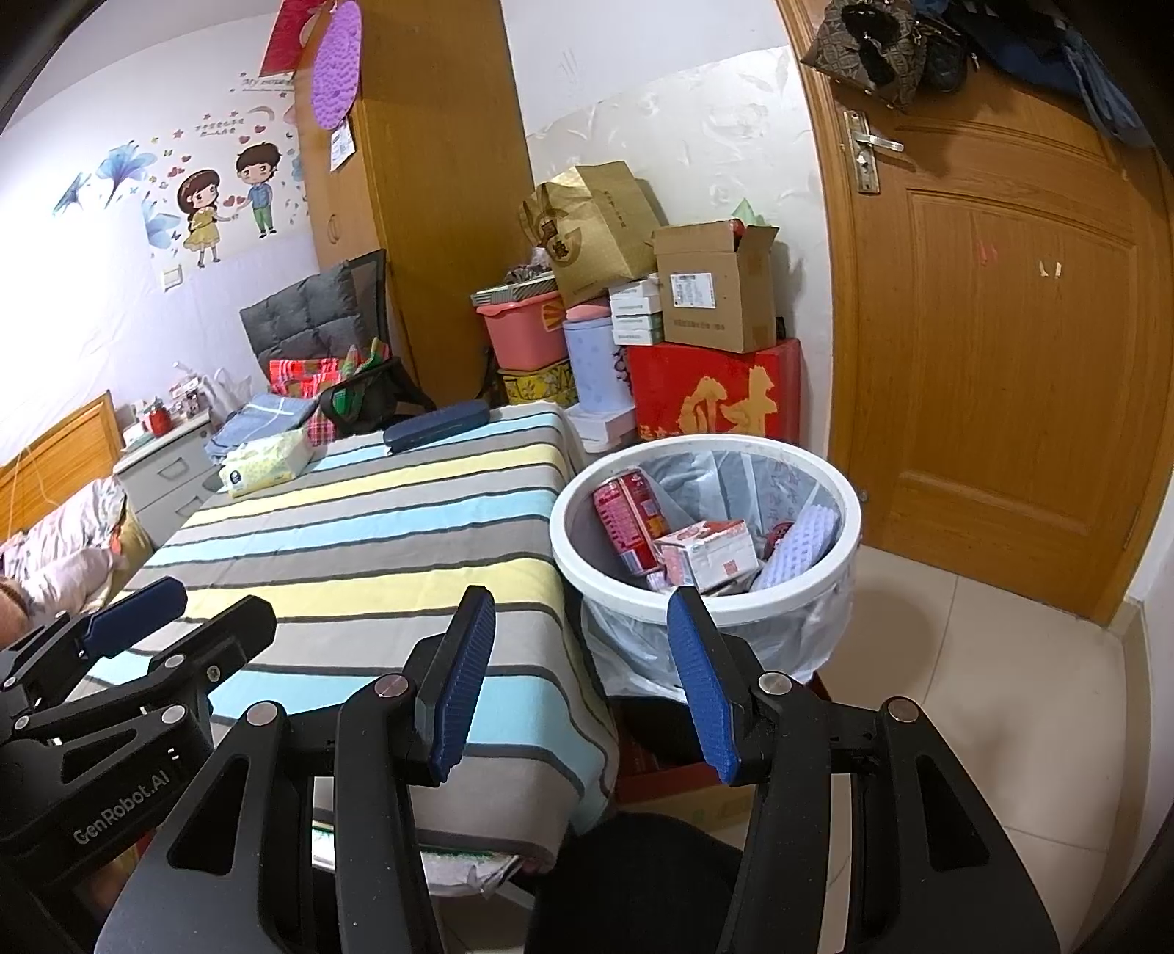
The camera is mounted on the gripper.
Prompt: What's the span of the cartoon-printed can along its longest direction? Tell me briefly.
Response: Around 81 millimetres long.

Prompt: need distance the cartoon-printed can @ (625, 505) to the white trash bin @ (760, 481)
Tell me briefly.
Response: Somewhere around 146 millimetres.

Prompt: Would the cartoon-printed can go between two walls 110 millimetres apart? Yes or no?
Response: Yes.

